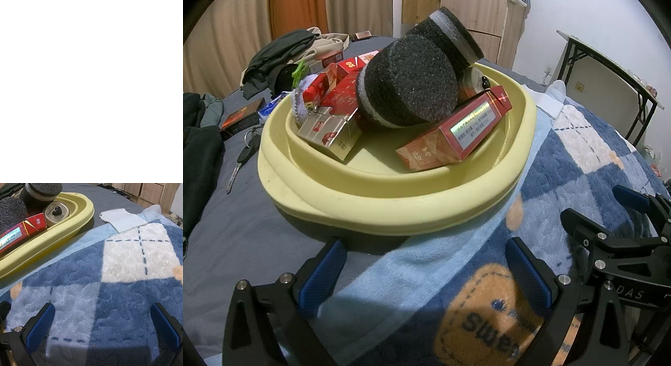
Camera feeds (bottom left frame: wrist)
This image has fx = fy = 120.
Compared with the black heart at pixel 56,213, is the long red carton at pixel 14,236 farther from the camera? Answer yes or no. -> no
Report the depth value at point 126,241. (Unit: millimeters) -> Roughly 176 mm.
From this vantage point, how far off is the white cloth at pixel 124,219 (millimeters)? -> 215 mm.
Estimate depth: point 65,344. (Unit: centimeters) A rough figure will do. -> I'd estimate 10 cm.
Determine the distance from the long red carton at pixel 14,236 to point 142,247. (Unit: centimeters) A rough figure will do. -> It comes to 21 cm.
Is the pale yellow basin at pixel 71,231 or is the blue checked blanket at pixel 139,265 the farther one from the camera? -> The farther one is the pale yellow basin.
